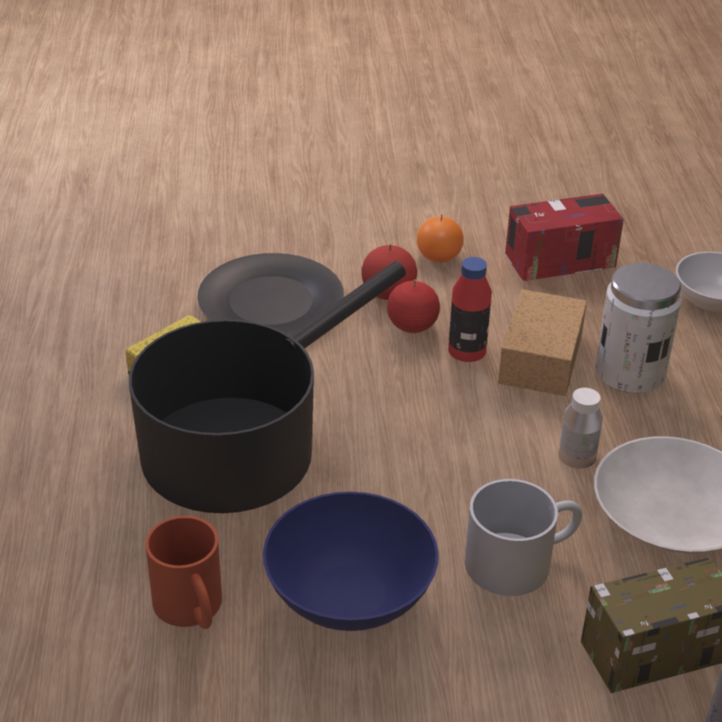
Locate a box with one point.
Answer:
[542, 342]

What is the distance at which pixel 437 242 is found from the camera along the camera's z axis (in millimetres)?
1797

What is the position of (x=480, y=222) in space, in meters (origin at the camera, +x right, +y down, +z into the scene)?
(0.171, -0.199, 1.920)

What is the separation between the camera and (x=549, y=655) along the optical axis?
1301mm

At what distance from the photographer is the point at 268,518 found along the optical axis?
144.1cm

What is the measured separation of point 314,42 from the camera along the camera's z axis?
238.2cm

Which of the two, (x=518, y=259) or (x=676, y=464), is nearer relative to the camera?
(x=676, y=464)

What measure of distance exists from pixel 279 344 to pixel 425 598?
13.68 inches

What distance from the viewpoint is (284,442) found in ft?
4.657

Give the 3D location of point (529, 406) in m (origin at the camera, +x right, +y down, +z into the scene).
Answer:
(0.201, 0.054, 1.598)

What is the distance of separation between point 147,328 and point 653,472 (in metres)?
0.655

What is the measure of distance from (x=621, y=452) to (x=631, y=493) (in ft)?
0.156

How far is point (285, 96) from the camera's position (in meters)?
2.216

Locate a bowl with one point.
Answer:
(664, 492)

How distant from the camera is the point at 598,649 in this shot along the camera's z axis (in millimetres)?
1273

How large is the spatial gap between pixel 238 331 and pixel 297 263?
294 mm

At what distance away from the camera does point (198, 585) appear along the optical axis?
1.266m

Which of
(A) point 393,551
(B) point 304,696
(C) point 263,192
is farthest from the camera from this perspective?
(C) point 263,192

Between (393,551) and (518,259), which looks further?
(518,259)
